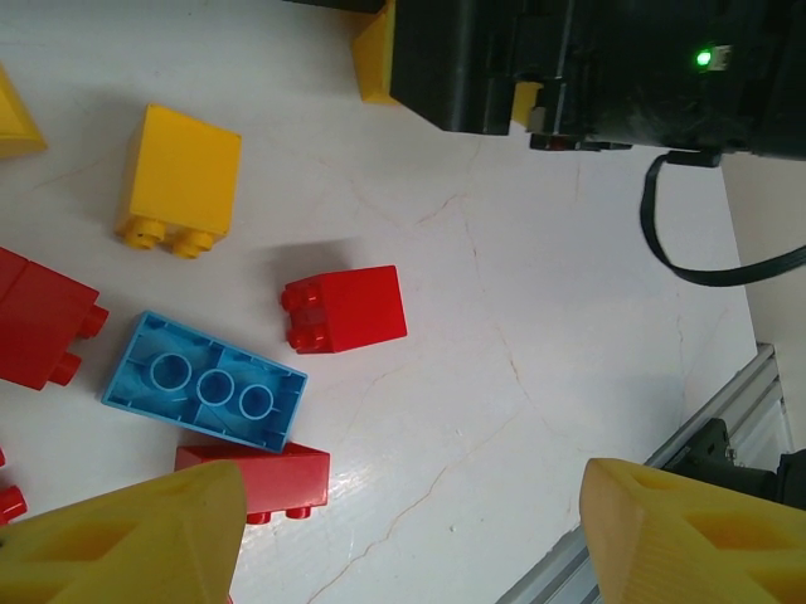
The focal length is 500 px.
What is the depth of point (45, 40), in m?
0.170
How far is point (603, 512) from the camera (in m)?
0.084
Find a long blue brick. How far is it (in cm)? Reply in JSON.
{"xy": [203, 397], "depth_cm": 17.3}
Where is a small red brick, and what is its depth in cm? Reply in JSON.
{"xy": [346, 306], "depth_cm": 19.9}
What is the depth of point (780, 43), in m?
0.143
